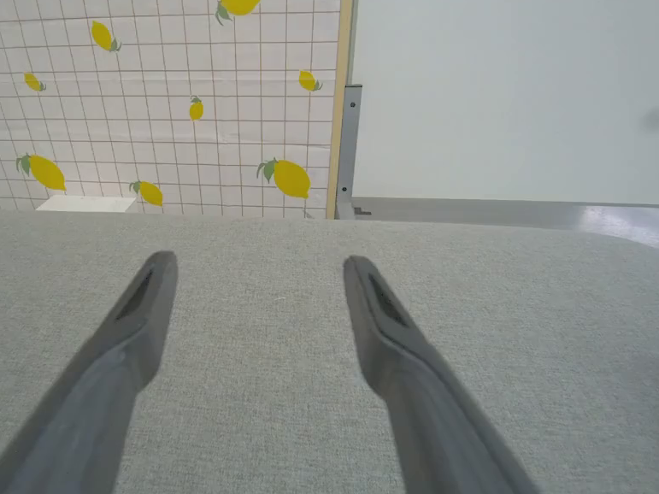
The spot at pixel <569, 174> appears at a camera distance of 45.1 inches.
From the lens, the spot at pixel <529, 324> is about 12.9 inches away.
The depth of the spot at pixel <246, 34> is 30.5 inches.
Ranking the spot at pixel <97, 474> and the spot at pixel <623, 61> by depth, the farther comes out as the spot at pixel <623, 61>.
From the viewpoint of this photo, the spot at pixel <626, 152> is 44.2 inches away.
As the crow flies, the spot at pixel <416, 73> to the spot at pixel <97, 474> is 41.6 inches.
